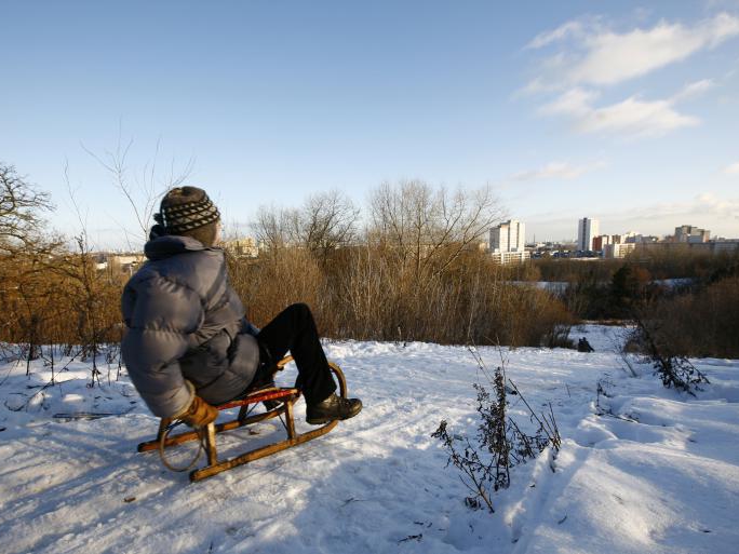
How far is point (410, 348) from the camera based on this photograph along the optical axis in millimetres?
7454

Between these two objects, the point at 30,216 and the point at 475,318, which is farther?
the point at 475,318

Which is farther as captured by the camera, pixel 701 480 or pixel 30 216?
pixel 30 216

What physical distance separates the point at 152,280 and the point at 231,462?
49.9 inches

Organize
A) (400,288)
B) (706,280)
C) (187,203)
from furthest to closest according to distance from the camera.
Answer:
(706,280) > (400,288) > (187,203)

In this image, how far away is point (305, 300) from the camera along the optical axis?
10.2 meters

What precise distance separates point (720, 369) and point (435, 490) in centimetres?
555

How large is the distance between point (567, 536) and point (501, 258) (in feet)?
82.6

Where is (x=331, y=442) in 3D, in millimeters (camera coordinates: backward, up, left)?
(-2886, -1211, 286)

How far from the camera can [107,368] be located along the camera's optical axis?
4394mm

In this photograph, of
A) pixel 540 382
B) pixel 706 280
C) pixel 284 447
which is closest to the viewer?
pixel 284 447

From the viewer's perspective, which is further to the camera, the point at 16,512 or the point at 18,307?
the point at 18,307

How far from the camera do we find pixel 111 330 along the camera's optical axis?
5667mm

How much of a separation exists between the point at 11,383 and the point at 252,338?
9.53 ft

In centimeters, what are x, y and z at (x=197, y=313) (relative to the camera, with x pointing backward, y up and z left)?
(-195, -19, 87)

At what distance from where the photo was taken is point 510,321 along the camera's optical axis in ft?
47.5

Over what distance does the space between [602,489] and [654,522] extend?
0.83 feet

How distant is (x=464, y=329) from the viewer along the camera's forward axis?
12691 mm

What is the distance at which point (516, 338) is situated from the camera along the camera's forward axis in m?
14.4

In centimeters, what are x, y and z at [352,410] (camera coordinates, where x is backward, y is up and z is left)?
(-285, -97, 13)

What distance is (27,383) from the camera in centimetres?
350

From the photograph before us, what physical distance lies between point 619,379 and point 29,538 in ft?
20.1

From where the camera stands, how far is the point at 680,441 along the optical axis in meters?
2.94
